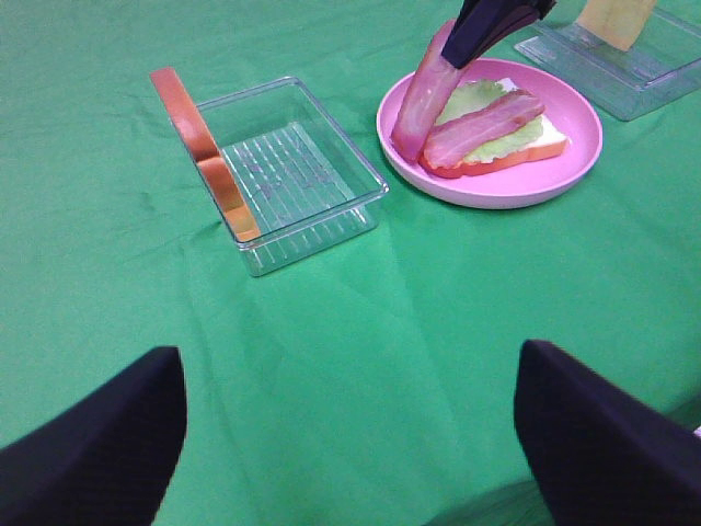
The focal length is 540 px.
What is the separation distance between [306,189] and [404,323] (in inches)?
6.68

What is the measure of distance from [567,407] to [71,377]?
15.05 inches

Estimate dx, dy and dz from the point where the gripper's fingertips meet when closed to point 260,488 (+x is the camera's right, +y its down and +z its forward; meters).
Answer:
(-0.054, 0.122, 0.216)

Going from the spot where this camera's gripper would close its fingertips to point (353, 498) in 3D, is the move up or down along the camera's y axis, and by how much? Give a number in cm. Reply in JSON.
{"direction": "down", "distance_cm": 12.6}

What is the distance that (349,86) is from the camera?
618mm

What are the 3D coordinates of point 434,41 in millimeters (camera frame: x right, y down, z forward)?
(71, -162, 446)

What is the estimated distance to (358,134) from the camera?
0.561 meters

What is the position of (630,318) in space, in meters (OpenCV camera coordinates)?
(0.211, 0.059, 0.409)

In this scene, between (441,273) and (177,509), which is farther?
(441,273)

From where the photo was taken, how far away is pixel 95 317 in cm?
42.2

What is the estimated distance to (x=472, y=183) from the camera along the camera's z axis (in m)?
0.500

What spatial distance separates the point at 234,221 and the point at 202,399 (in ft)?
0.451

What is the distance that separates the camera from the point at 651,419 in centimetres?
8.5

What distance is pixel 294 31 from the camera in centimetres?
70.3

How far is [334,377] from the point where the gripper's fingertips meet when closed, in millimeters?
271

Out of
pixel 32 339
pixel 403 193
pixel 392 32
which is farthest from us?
pixel 392 32

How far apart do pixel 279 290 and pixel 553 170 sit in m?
0.277

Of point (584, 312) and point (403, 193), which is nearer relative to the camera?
point (584, 312)

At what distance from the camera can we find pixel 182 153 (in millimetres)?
548

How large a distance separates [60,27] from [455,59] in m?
0.569

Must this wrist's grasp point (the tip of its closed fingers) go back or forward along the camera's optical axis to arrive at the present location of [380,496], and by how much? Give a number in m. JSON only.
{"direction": "forward", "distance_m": 0.211}

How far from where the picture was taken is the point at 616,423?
3.29 inches

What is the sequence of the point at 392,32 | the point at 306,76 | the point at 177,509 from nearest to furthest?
the point at 177,509 → the point at 306,76 → the point at 392,32

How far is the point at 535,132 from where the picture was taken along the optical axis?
507 mm

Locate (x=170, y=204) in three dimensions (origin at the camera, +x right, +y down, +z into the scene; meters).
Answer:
(-0.164, -0.032, 0.501)

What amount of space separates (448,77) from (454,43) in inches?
1.15

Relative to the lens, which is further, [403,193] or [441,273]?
[403,193]
